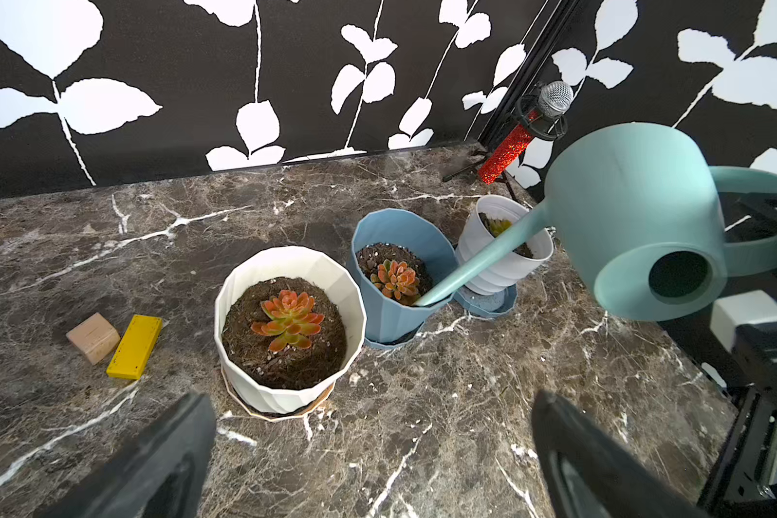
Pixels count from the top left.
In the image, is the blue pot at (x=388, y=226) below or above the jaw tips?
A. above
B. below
A
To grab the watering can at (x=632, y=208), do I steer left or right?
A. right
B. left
A
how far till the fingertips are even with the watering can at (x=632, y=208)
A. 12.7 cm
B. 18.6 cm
B
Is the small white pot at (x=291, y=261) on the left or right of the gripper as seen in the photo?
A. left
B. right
A
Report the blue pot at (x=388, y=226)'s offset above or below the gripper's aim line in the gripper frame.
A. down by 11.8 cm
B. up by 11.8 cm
A
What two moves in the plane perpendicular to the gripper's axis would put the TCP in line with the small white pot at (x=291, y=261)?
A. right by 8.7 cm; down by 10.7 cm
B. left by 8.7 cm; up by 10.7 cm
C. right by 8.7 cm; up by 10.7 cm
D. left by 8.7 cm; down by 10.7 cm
D
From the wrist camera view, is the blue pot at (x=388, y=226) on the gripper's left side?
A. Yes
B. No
B
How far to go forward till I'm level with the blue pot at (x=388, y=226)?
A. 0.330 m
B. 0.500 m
A
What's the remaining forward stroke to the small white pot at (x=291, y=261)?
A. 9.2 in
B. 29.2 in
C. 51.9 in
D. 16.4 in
A
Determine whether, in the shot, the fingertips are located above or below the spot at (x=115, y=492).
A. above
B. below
A
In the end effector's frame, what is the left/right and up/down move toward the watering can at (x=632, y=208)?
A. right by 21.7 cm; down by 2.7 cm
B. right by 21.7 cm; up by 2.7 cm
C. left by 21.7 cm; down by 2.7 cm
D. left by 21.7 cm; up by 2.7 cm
A
